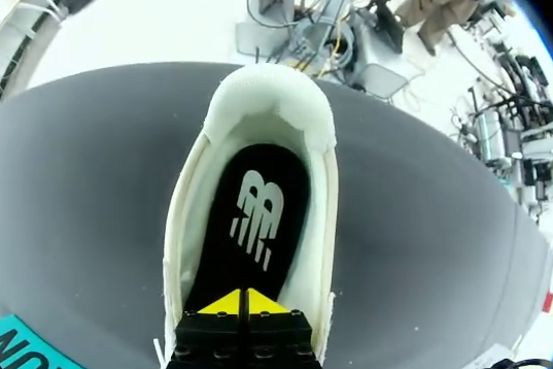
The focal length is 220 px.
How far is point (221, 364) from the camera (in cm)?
6.1
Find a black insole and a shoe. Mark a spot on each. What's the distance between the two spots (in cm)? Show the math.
Black insole: pixel (262, 195), depth ~ 12.7 cm
Shoe: pixel (250, 223), depth ~ 12.9 cm
Offset across the image ~ 1.8 cm
Depth offset = 12.9 - 12.7 = 0.2 cm
Total distance = sqrt(offset across the image**2 + depth offset**2) = sqrt(1.8**2 + 0.2**2) = 1.8 cm
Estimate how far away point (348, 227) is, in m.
0.176
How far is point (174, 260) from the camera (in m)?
0.099
